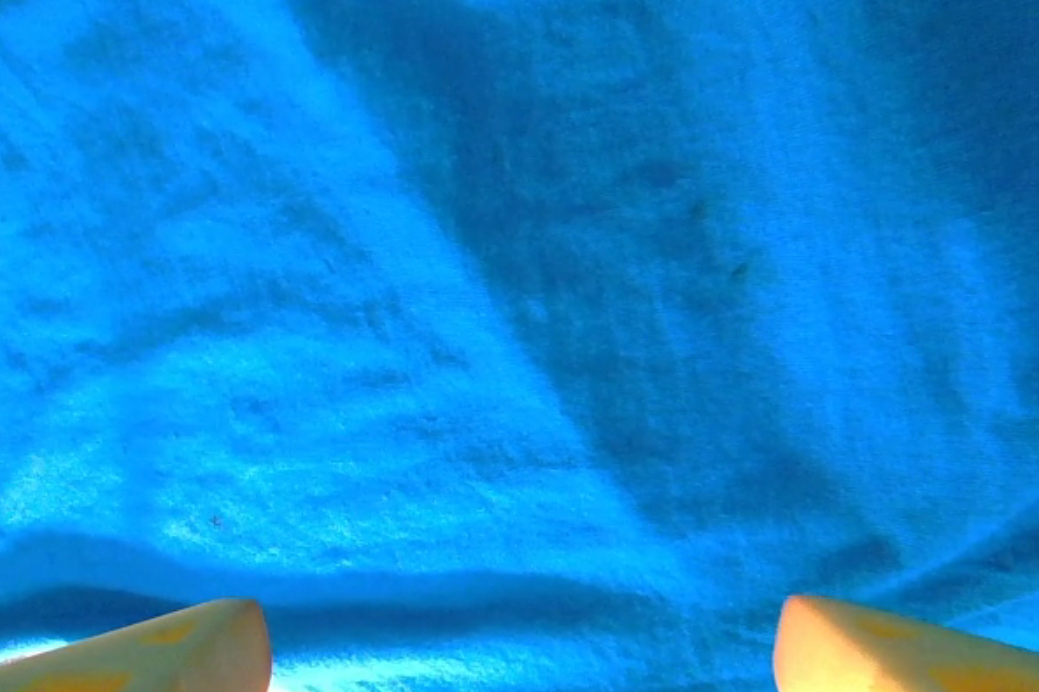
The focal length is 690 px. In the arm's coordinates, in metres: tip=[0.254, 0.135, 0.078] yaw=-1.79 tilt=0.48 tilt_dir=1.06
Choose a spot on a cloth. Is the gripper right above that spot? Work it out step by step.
Cloth: at (475, 338)
Spot straight below the gripper: (650, 454)
Offset right in the picture ≈ -0.042 m
Offset up in the picture ≈ 0.020 m
Picture right, in the arm's axes = (cos(yaw), sin(yaw)) = (cos(-1.79), sin(-1.79)) = (-0.217, -0.976)
Picture up, in the arm's axes = (-sin(yaw), cos(yaw)) = (0.976, -0.217)
Move = offset right × picture right + offset up × picture up = -0.042 × (-0.217, -0.976) + 0.020 × (0.976, -0.217) = (0.029, 0.037) m
New position = tip + move = (0.254, 0.135) + (0.029, 0.037) = (0.283, 0.172) m
Length of the move = √(0.029² + 0.037²) = 0.047 m
Lined up (within 0.02 m)? 0.047 ≥ 0.02, so no
